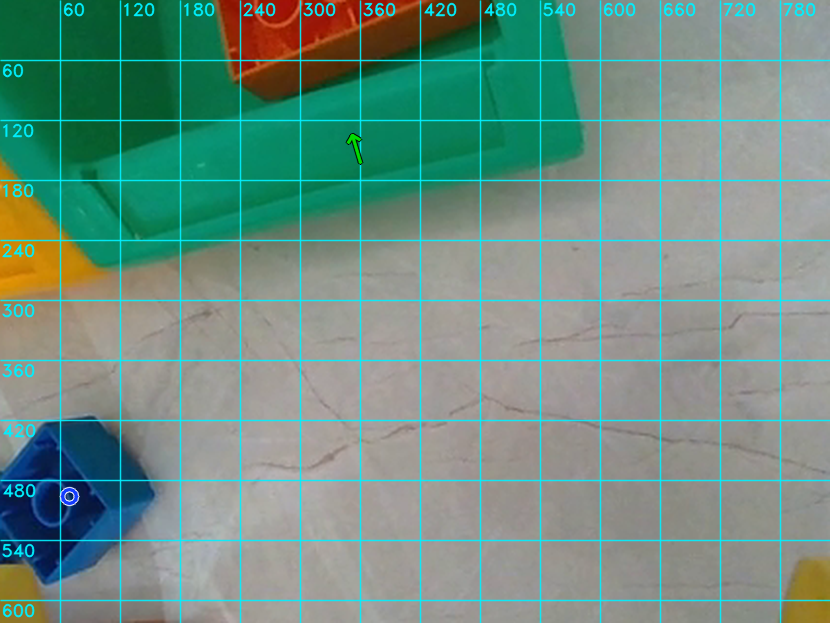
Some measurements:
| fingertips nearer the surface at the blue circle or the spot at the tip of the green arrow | The spot at the tip of the green arrow |
